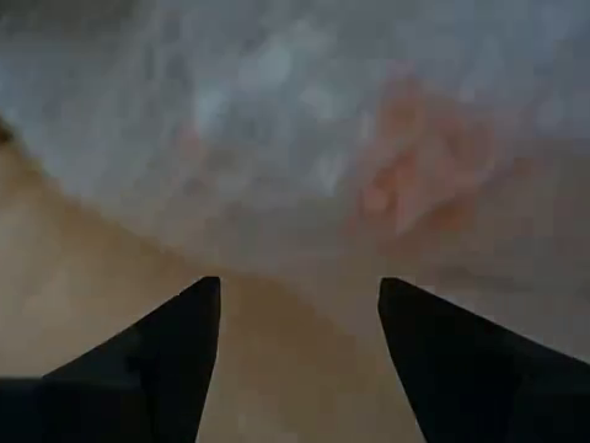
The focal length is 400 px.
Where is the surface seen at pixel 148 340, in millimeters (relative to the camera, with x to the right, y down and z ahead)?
(-25, 20, 66)

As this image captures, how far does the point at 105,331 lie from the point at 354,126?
0.156 meters

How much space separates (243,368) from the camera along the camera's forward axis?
0.150 meters

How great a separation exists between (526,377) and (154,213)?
6.52 inches

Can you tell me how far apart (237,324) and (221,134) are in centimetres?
10.2

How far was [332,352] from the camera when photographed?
157 millimetres

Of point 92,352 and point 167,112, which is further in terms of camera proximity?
point 167,112

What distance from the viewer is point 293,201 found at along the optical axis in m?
0.197

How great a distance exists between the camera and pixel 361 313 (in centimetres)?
16.8

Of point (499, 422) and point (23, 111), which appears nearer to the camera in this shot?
point (499, 422)

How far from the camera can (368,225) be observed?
0.193m

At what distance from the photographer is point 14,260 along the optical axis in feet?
0.542

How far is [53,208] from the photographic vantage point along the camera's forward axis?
18.3 centimetres

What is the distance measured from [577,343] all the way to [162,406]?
17.4 cm

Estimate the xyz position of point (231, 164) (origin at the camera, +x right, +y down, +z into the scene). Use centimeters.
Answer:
(-3.3, -2.9, 20.4)

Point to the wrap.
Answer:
[405, 172]

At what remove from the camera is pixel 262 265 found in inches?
6.95
